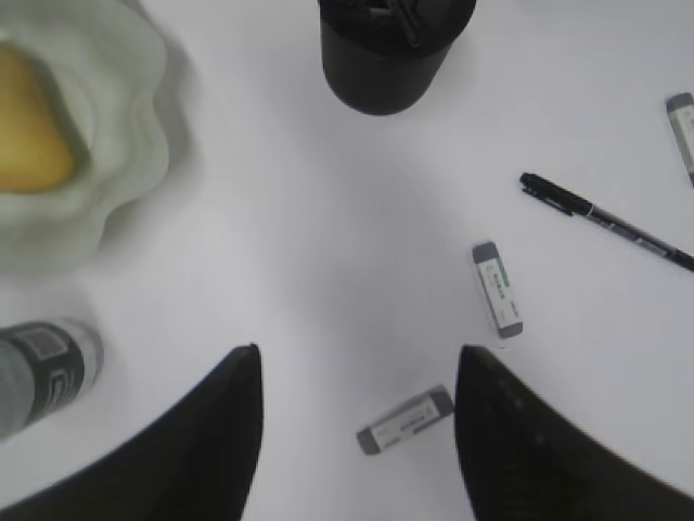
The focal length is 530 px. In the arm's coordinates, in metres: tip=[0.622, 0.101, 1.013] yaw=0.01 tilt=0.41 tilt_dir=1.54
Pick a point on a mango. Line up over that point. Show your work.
Mango: at (33, 135)
Going straight down, the gripper lands at: (345, 303)
Error right in the picture ~ -0.183 m
Error up in the picture ~ 0.100 m
Picture right, in the arm's axes = (cos(yaw), sin(yaw)) = (cos(0.01), sin(0.01)) = (1.000, 0.010)
Picture up, in the arm's axes = (-sin(yaw), cos(yaw)) = (-0.010, 1.000)
Move = error right * picture right + error up * picture up = -0.183 * (1.000, 0.010) + 0.100 * (-0.010, 1.000) = (-0.184, 0.098) m
Goal = tip + move = (0.622, 0.101) + (-0.184, 0.098) = (0.438, 0.199) m
Length of the move = sqrt((-0.184)**2 + 0.098**2) = 0.208 m
Lined up to begin with (within 0.02 m)? 0.208 >= 0.02, so no
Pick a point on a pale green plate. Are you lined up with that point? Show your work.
Pale green plate: at (120, 163)
Going straight down, the gripper lands at: (345, 303)
Error right in the picture ~ -0.136 m
Error up in the picture ~ 0.086 m
Picture right, in the arm's axes = (cos(yaw), sin(yaw)) = (cos(0.01), sin(0.01)) = (1.000, 0.010)
Picture up, in the arm's axes = (-sin(yaw), cos(yaw)) = (-0.010, 1.000)
Move = error right * picture right + error up * picture up = -0.136 * (1.000, 0.010) + 0.086 * (-0.010, 1.000) = (-0.137, 0.085) m
Goal = tip + move = (0.622, 0.101) + (-0.137, 0.085) = (0.485, 0.186) m
Length of the move = sqrt((-0.137)**2 + 0.085**2) = 0.161 m
Lined up (within 0.02 m)? 0.161 >= 0.02, so no
